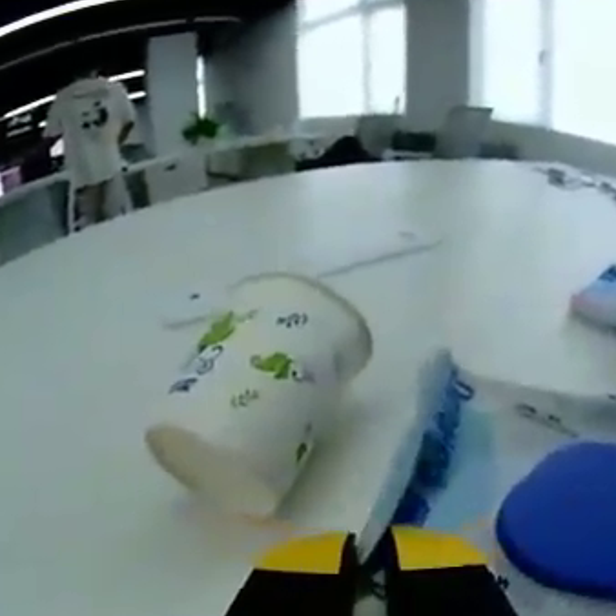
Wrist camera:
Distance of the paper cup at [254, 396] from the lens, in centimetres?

roughly 11.8 cm

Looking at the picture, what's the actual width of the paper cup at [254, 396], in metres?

roughly 0.056 m

